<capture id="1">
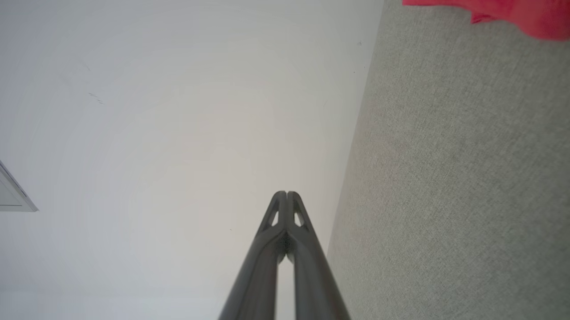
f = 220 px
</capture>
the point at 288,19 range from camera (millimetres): 483
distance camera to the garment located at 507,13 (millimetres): 107
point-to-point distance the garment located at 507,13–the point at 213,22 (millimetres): 474
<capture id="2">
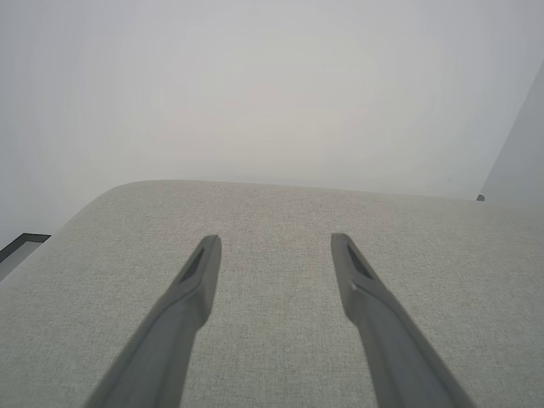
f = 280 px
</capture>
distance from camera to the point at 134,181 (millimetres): 796
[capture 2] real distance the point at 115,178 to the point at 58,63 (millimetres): 311
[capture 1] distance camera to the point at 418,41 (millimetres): 198
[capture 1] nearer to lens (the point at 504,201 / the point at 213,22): point at 504,201
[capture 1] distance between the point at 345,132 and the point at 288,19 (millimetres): 296
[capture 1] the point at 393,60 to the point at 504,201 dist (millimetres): 182
